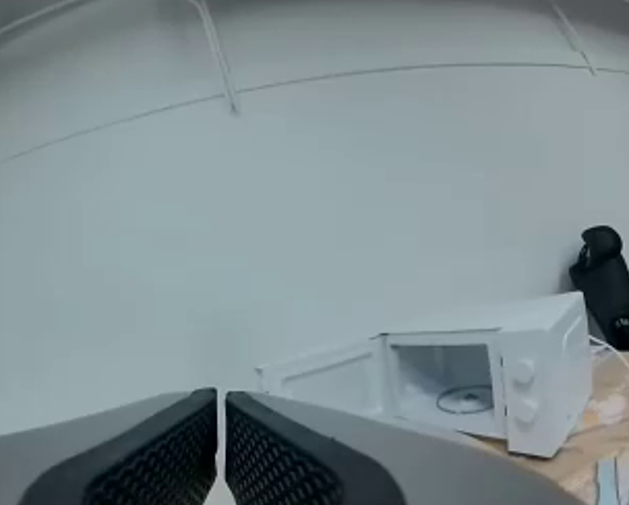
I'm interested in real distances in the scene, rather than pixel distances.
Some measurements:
What is the direct line distance between point (253, 499) and point (375, 162)? 1.45 m
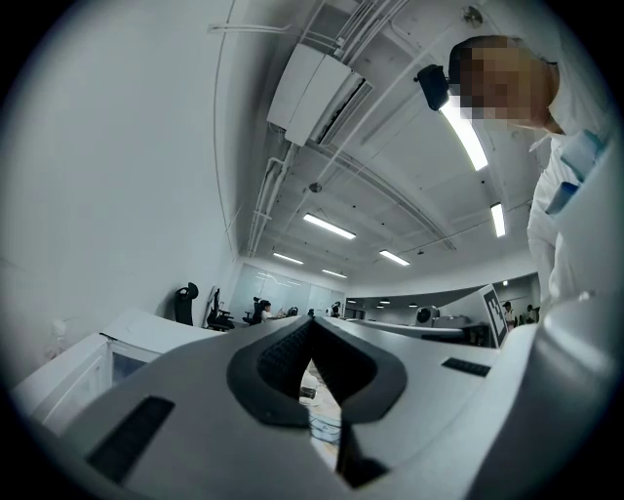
What is the direct line distance between point (234, 119) and point (212, 316)? 3.68 m
